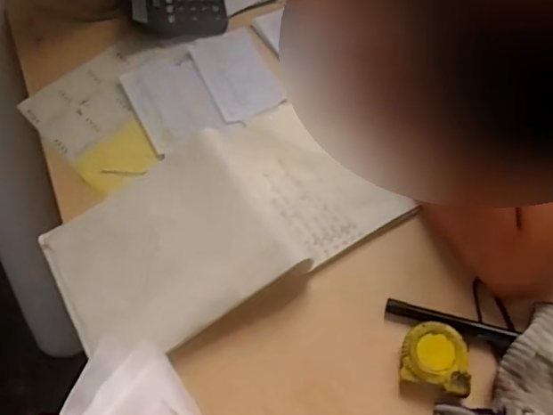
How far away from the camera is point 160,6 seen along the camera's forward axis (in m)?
0.811

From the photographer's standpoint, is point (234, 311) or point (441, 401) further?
point (234, 311)

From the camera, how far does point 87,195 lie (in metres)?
0.679

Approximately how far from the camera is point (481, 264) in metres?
0.590

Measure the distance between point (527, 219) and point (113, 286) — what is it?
1.443 feet

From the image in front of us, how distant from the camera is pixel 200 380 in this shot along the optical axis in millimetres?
562

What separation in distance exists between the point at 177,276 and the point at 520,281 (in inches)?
14.10

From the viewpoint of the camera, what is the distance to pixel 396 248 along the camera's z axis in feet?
2.047

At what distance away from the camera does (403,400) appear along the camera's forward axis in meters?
0.555

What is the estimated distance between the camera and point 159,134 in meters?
0.722

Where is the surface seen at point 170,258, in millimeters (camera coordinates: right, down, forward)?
(-116, 56, 606)

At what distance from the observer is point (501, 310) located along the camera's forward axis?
1.941 ft

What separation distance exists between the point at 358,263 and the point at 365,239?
33 mm

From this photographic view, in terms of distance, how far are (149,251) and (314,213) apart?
0.197m

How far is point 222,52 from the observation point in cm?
79.3

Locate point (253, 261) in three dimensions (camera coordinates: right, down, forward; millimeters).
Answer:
(-24, 57, 586)

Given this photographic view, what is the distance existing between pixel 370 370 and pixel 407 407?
1.97 inches

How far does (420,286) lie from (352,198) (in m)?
0.133

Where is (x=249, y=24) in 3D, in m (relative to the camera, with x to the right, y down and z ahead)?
(-0.039, -0.270, 0.818)

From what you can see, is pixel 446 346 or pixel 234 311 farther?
pixel 234 311
